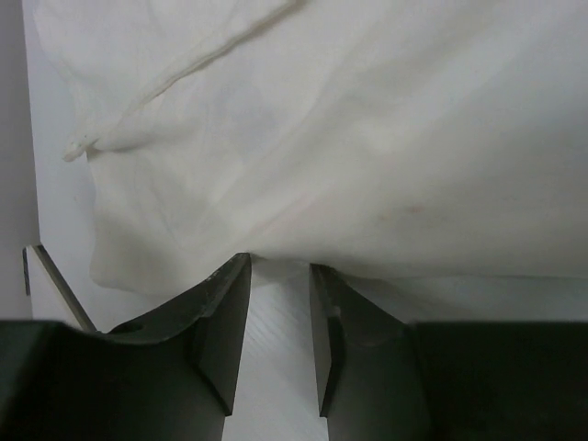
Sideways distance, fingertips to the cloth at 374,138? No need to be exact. 3 cm right
